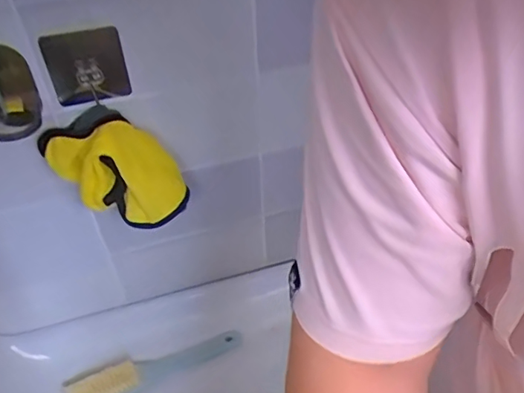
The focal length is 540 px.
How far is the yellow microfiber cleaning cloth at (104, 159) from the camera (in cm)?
57.4
